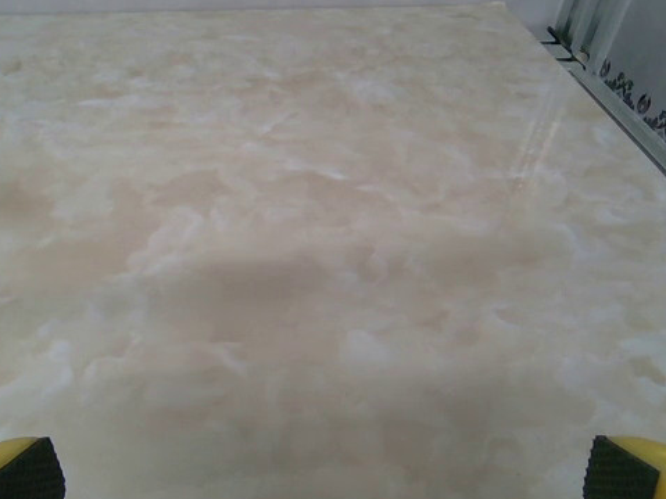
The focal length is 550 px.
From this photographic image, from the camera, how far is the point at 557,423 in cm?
19.1

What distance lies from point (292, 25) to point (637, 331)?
1.034 ft

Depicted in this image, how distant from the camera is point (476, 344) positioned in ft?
0.698

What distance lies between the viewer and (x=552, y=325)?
221 millimetres

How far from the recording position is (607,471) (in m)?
0.088

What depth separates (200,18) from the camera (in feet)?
1.346

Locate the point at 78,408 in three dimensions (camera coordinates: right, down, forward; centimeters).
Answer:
(-8.8, 5.5, 18.4)

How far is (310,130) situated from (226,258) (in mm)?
108

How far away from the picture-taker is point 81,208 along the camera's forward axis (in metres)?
0.255

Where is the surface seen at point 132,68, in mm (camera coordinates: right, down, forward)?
(-130, -117, 351)

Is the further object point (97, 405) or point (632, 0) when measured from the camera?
point (632, 0)

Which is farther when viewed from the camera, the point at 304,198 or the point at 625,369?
the point at 304,198

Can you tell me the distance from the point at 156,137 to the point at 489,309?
0.198 m

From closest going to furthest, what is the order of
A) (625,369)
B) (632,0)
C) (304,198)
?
(625,369) → (304,198) → (632,0)

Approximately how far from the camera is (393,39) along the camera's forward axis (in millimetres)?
401

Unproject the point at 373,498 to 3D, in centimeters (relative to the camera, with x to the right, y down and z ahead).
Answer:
(1.3, 7.8, 16.9)

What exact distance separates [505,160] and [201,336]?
19.1cm

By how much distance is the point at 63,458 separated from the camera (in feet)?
0.564

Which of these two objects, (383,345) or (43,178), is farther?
(43,178)

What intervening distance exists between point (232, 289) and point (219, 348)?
0.030m

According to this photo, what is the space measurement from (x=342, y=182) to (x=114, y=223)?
112 millimetres

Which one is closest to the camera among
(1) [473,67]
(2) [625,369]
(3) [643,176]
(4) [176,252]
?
(2) [625,369]

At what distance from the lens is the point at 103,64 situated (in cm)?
35.4
